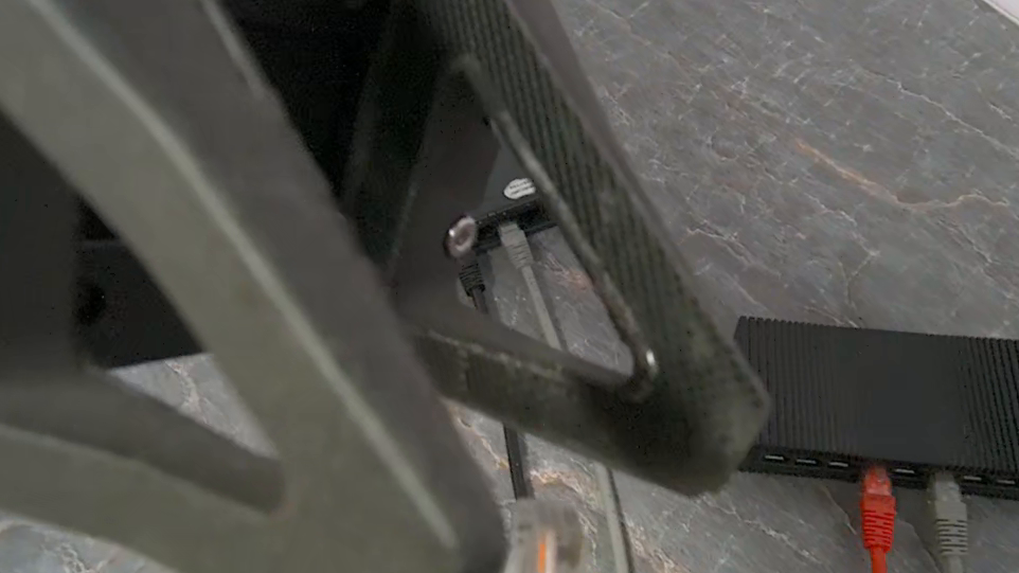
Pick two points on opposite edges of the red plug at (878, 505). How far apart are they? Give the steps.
Physical size ~ 3.6 cm
Opposite edges: (878, 465), (878, 552)
Size in pixels = 552 - 465 = 87 px
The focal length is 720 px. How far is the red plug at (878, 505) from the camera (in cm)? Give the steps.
Distance from the camera = focal length * physical size / size in pixels = 720 * 3.6 / 87 = 29.8 cm
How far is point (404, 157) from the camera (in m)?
0.108
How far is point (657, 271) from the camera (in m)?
0.083
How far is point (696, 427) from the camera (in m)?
0.083
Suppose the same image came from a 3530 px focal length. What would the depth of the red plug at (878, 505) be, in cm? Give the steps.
Distance from the camera = focal length * physical size / size in pixels = 3530 * 3.6 / 87 = 146.1 cm
